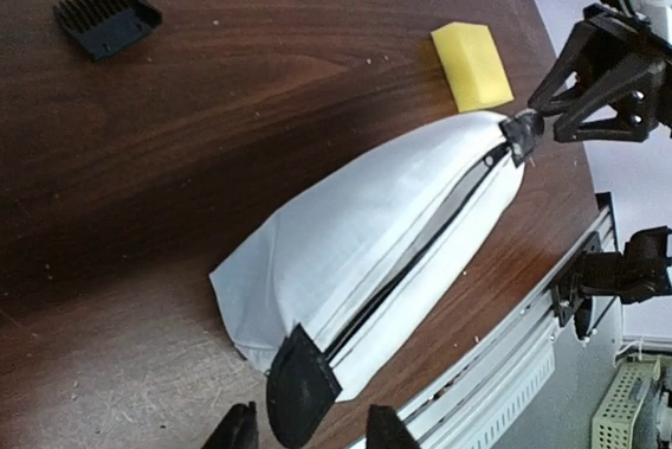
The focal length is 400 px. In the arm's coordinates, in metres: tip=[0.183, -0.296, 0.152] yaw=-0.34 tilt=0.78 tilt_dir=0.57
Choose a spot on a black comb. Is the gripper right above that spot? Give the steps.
Black comb: pixel (107, 18)
Where the gripper would land: (277, 403)
Offset right in the image ~ -0.069 m
Offset up in the image ~ 0.188 m
Image right, in the arm's axes = (cos(yaw), sin(yaw)) = (cos(-0.34), sin(-0.34)) = (0.943, -0.333)
Image up, in the arm's axes = (-sin(yaw), cos(yaw)) = (0.333, 0.943)
Move = offset right * image right + offset up * image up = -0.069 * (0.943, -0.333) + 0.188 * (0.333, 0.943) = (-0.002, 0.200) m
New position = tip + move = (0.183, -0.296) + (-0.002, 0.200) = (0.181, -0.096) m
Length of the move = sqrt((-0.002)**2 + 0.200**2) = 0.200 m
Lined up (within 0.02 m)? 0.200 >= 0.02, so no
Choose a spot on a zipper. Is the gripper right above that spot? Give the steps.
Zipper: pixel (467, 186)
Where the gripper would land: (277, 403)
Offset right in the image ~ 0.121 m
Offset up in the image ~ 0.087 m
Image right, in the arm's axes = (cos(yaw), sin(yaw)) = (cos(-0.34), sin(-0.34)) = (0.943, -0.333)
Image up, in the arm's axes = (-sin(yaw), cos(yaw)) = (0.333, 0.943)
Move = offset right * image right + offset up * image up = 0.121 * (0.943, -0.333) + 0.087 * (0.333, 0.943) = (0.143, 0.042) m
New position = tip + move = (0.183, -0.296) + (0.143, 0.042) = (0.326, -0.254) m
Length of the move = sqrt(0.143**2 + 0.042**2) = 0.149 m
Lined up (within 0.02 m)? 0.149 >= 0.02, so no
